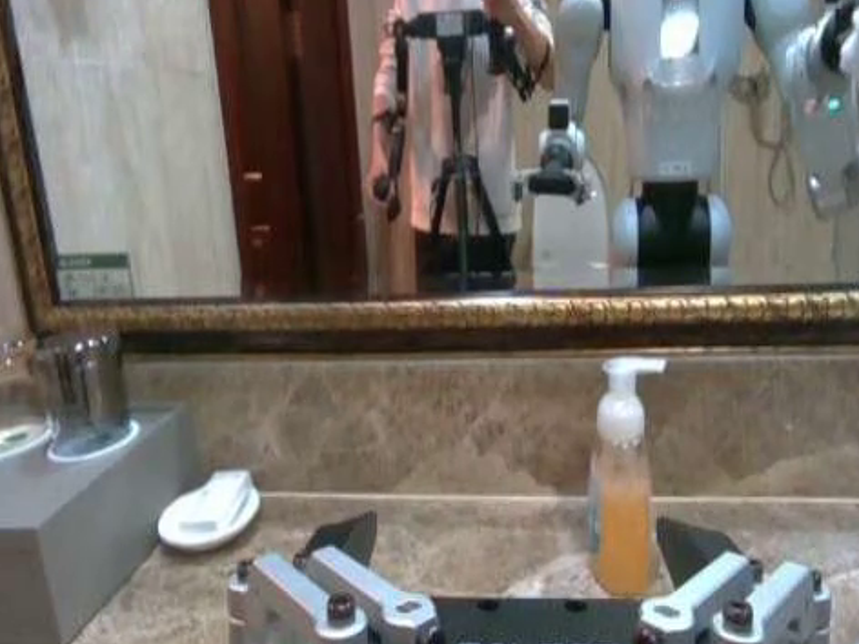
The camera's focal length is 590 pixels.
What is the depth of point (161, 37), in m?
1.012
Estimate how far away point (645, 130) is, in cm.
123.1
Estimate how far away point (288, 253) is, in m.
1.972
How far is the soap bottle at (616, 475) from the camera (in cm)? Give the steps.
Physical size ≈ 5.1 cm
Opposite edges: (590, 474), (650, 478)
Size in pixels = √((650 − 590)² + (478 − 474)²) = 60 px
Distance = focal length × physical size ÷ size in pixels = 590 × 5.1 ÷ 60 = 50.1 cm
